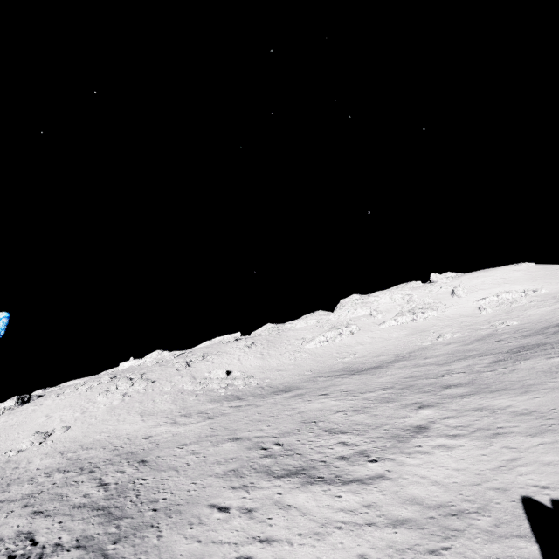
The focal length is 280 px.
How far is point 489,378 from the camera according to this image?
21.0 meters

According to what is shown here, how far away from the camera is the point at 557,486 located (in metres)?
10.2

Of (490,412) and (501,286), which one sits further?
(501,286)

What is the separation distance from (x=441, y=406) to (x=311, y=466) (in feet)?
32.4

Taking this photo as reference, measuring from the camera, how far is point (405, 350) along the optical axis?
42.2m

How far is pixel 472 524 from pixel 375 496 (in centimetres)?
362

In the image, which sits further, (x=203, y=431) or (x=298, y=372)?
(x=298, y=372)

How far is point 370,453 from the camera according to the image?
15344mm

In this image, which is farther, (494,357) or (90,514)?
(494,357)

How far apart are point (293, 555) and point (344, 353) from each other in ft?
131

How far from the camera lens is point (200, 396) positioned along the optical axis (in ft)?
121

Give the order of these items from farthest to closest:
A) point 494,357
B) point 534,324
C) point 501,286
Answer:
point 501,286, point 534,324, point 494,357

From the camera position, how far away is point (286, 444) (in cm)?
1839

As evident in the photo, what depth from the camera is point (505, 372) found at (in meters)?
21.2

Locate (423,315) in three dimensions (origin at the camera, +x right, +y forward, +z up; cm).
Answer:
(2819, 5484, -711)

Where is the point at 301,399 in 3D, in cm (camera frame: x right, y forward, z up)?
(220, 2764, -1188)

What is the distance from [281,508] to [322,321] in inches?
2282

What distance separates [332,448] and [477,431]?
7.89 meters

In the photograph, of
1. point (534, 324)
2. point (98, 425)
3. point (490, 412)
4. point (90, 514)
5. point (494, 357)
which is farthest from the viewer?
point (534, 324)

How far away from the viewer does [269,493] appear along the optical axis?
13539 mm

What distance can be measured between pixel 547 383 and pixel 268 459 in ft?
59.4

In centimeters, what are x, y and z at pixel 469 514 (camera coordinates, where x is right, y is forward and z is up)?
(680, 1001, -843)

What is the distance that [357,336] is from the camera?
54438mm
